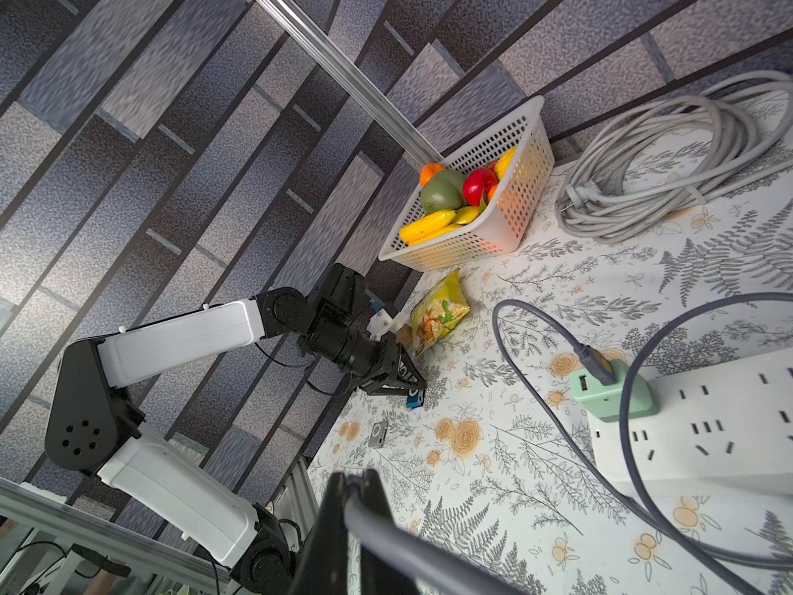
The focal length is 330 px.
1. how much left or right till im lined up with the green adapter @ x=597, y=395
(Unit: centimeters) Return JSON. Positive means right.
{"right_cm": 19.0}
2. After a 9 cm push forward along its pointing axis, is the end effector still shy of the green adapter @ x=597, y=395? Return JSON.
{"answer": true}
